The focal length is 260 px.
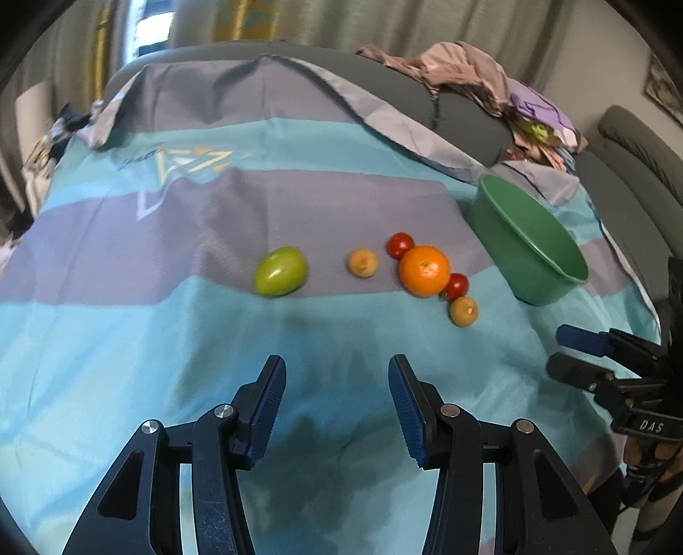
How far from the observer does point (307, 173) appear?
11.17 inches

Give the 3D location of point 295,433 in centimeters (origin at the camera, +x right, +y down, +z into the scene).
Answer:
(-2.4, 7.4, 12.3)

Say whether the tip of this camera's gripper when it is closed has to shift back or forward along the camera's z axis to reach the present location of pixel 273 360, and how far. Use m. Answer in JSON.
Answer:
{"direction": "back", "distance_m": 0.021}

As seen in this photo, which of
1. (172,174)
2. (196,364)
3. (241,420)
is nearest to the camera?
(241,420)

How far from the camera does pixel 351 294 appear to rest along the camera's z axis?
22.1cm

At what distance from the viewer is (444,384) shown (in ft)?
0.578

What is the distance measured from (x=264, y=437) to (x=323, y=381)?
0.280ft

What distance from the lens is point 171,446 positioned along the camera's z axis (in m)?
0.060

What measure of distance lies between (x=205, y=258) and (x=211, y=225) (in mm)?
35

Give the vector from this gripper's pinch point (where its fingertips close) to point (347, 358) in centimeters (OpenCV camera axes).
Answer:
(0.5, 1.1, 4.8)

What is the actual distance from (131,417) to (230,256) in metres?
0.140

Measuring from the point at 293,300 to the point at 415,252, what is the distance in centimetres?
11.0

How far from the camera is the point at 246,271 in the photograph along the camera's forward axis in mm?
194

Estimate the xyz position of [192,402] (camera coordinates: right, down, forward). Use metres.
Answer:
(-0.080, 0.059, 0.117)

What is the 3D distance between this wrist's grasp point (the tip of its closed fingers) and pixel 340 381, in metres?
0.040

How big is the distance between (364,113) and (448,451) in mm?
538

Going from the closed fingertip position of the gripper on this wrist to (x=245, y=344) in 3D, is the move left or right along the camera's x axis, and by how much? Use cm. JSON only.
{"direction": "left", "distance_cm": 6.1}

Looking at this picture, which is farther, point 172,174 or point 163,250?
point 172,174

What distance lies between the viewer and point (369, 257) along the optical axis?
223 millimetres

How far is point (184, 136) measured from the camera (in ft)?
1.170

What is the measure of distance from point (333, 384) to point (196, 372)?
0.085m

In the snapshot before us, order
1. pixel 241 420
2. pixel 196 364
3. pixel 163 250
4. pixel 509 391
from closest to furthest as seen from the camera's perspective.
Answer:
pixel 241 420
pixel 196 364
pixel 509 391
pixel 163 250

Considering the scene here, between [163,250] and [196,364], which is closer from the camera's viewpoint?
[196,364]

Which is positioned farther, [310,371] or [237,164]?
[237,164]

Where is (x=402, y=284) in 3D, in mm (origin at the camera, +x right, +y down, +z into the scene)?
(58, -8, 240)

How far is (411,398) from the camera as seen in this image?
0.081m

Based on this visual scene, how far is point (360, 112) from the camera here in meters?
0.422
